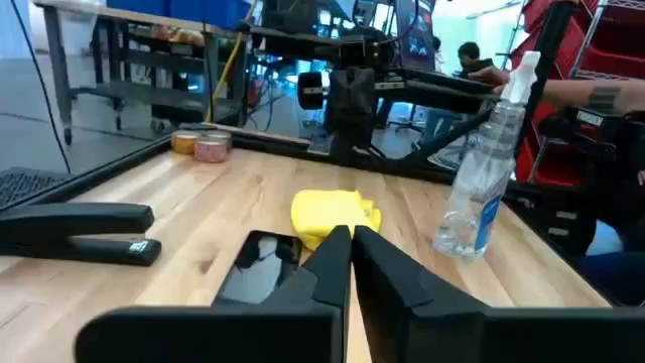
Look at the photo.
Query: Which gripper-frame move puts the fingers right at the phone located at (265, 265)?
A) 0.080 metres left, 0.162 metres up, 0.227 metres forward B) 0.080 metres left, 0.162 metres down, 0.227 metres forward C) 0.080 metres right, 0.162 metres down, 0.227 metres forward D) 0.080 metres right, 0.162 metres up, 0.227 metres forward
Result: B
Query: do i go right to grab the blue label?
A) No B) Yes
Result: B
Query: How far must I translate sideways so my jaws align with the cloth located at (326, 210)?
Result: 0.010 metres left
Query: By how much should the gripper move forward to bring its tips level with the cloth located at (326, 210)?
A) 0.321 metres B) 0.164 metres C) 0.630 metres
Result: A
